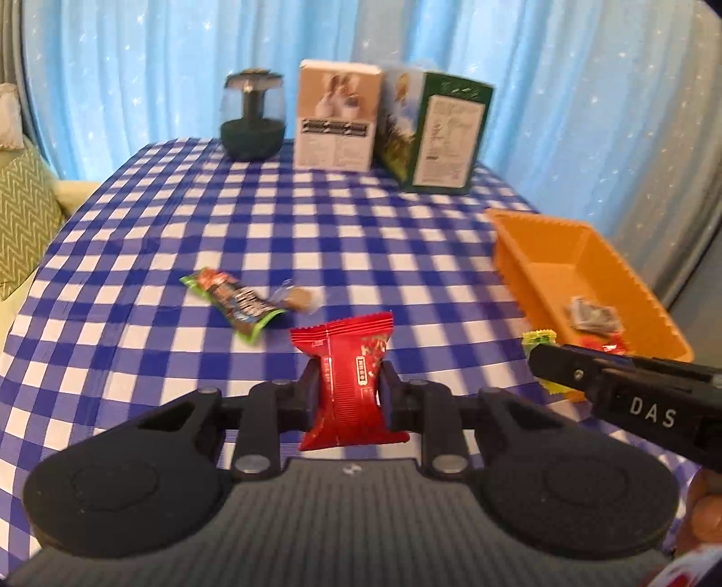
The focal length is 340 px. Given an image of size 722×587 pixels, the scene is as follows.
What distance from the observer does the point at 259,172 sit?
0.537m

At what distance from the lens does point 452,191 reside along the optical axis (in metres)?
0.545

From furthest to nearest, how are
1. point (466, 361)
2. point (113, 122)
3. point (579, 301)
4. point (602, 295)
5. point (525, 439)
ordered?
point (113, 122) > point (602, 295) > point (579, 301) > point (466, 361) > point (525, 439)

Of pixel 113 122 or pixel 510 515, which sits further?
pixel 113 122

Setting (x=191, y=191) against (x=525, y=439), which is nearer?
(x=525, y=439)

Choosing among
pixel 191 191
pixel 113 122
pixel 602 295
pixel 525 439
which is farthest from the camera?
pixel 113 122

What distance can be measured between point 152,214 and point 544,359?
1.557ft

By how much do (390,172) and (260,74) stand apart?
0.970 feet

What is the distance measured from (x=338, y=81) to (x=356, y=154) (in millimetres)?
135

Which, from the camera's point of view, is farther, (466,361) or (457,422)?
(466,361)

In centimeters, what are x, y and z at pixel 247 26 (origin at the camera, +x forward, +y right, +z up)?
(61.8, -25.7, 63.9)

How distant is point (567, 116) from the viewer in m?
0.676

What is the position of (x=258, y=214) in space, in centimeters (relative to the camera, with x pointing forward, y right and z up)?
(42.9, -12.3, 9.4)

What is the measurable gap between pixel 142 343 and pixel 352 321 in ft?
0.719

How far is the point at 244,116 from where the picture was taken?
537mm

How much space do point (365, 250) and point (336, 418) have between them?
11.29 inches

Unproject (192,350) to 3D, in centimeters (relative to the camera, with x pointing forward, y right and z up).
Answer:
(26.7, -13.8, -5.6)

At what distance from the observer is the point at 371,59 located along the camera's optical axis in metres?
0.607

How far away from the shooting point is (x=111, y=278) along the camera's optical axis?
1.018ft

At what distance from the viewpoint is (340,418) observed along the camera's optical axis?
0.130 m

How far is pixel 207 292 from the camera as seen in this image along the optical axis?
30.4 centimetres

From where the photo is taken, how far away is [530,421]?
7.7 centimetres

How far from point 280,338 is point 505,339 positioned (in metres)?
0.225
